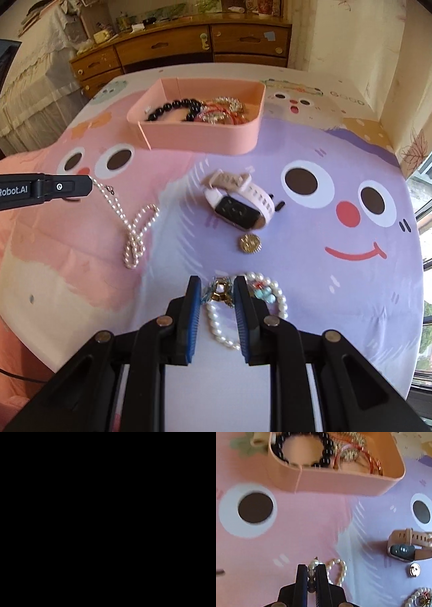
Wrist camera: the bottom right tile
the depth at point (295, 435)?
(a) 26.0 cm (b) 54.7 cm
(a) 26.0 cm
How much greater is the camera distance to point (408, 432) than to point (262, 483)?
(a) 8.9 cm (b) 22.5 cm (c) 14.1 cm
(c) 14.1 cm
From the camera's point of view, is point (250, 504) or point (331, 456) farther away?
(a) point (250, 504) (b) point (331, 456)
(b) point (331, 456)
Find the depth of point (367, 523).
(a) 15.0 cm (b) 38.9 cm (c) 24.1 cm
(c) 24.1 cm
Range to point (319, 466)?
(a) 35.7 cm (b) 53.1 cm (c) 79.1 cm (d) 23.9 cm
(d) 23.9 cm
